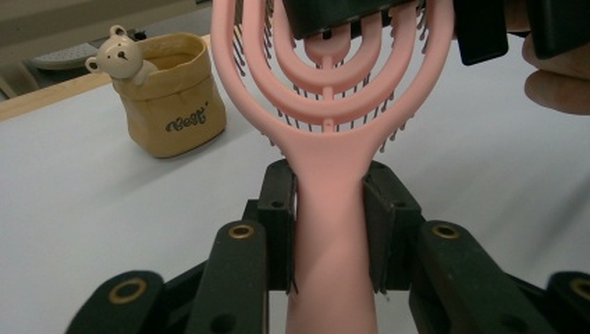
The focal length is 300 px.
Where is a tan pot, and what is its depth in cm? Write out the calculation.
Pixel: (174, 109)
Endpoints: (152, 37), (184, 153)
Apparent size = sqrt((184 - 152)**2 + (153 - 37)**2) = 120 px
Actual size ~ 10.2 cm
Depth = focal length * actual size / apparent size = 300 * 10.2 / 120 = 25.5 cm
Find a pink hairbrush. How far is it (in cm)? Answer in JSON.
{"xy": [329, 153], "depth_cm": 8.0}
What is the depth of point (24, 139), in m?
0.30
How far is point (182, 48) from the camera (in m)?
0.26
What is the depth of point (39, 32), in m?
1.09
